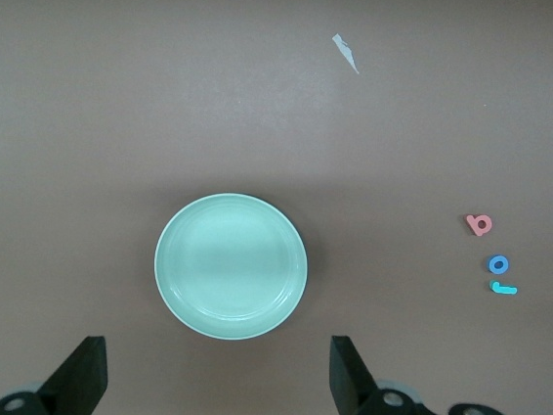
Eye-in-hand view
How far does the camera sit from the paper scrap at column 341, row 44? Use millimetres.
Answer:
Looks like 462 millimetres.
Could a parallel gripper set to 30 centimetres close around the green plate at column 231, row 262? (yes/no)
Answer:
yes
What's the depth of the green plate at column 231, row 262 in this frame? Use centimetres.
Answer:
The camera is 51.4 centimetres from the green plate at column 231, row 262.
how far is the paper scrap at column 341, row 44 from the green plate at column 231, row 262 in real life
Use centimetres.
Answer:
~31.2 centimetres
